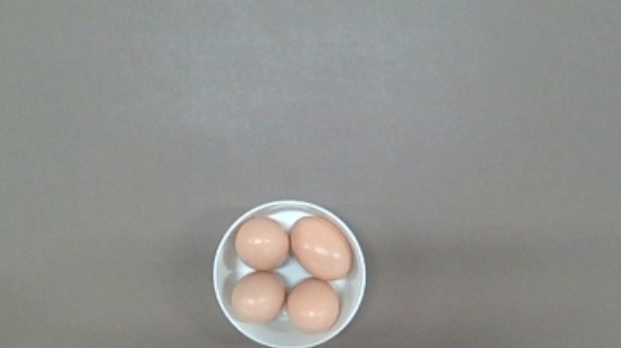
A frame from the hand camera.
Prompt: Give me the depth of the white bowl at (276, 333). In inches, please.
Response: 20.8 inches

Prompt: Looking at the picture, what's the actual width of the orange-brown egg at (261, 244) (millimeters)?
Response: 42 millimeters

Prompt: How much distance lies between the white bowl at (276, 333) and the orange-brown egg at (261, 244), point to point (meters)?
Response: 0.078 meters

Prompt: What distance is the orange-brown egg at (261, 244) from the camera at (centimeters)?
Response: 50.1 centimeters

